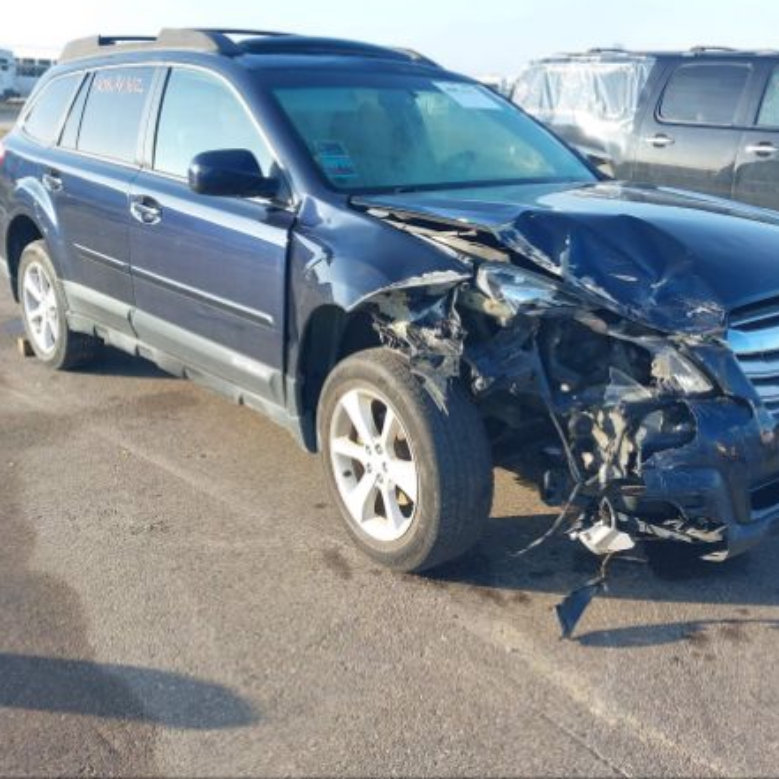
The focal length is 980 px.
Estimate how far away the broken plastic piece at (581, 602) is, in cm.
321.1
